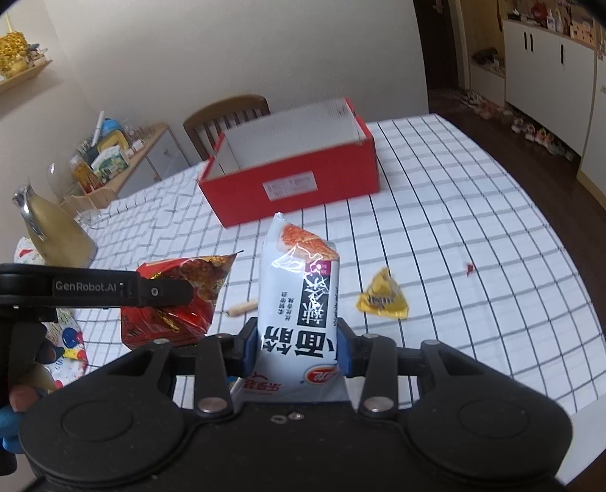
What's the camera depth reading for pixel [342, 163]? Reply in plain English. Close to 39.5 cm.
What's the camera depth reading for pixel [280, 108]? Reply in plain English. Close to 118.1 cm.
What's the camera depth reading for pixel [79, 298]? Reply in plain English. Close to 11.0 cm.
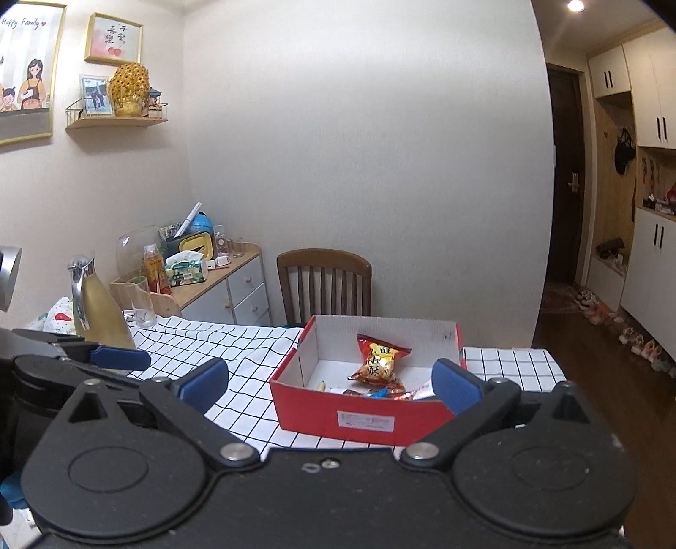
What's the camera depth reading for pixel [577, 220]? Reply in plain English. Close to 225.3 cm.
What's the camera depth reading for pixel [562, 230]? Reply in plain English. Close to 233.8 cm.
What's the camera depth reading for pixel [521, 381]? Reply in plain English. Close to 50.4 cm.
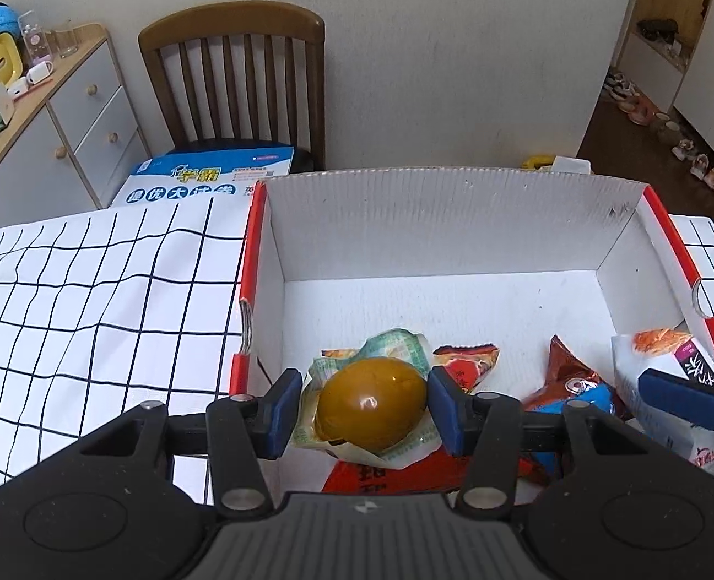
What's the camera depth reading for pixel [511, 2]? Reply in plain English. Close to 72.5 cm.
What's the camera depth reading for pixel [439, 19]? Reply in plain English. Close to 77.5 cm.
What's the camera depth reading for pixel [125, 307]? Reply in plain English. Close to 30.2 cm.
